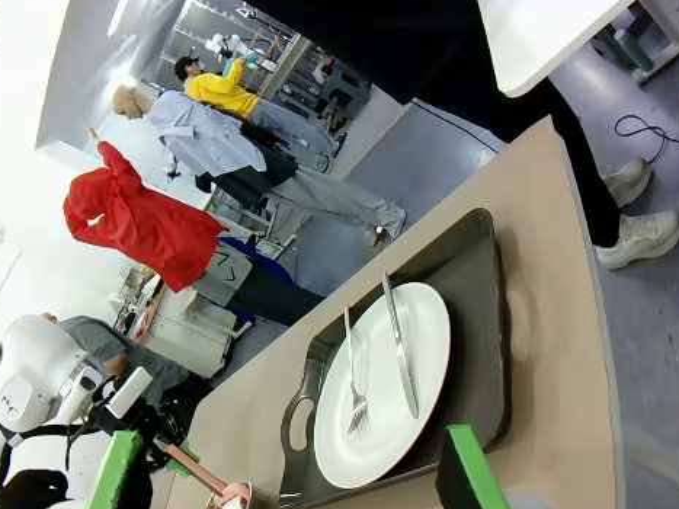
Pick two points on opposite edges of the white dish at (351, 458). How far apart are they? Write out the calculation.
Actual span ≈ 25.4 cm
Opposite edges: (333, 484), (431, 288)
Span in the image = sqrt((431 - 333)^2 + (484 - 288)^2) = 219 px
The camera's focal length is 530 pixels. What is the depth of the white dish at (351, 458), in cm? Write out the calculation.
Depth = focal length * actual span / span in the image = 530 * 25.4 / 219 = 61.5 cm
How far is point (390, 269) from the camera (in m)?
0.765
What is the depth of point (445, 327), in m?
0.535
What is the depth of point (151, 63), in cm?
535.1
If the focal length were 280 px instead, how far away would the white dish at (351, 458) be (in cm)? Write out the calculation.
Depth = focal length * actual span / span in the image = 280 * 25.4 / 219 = 32.5 cm
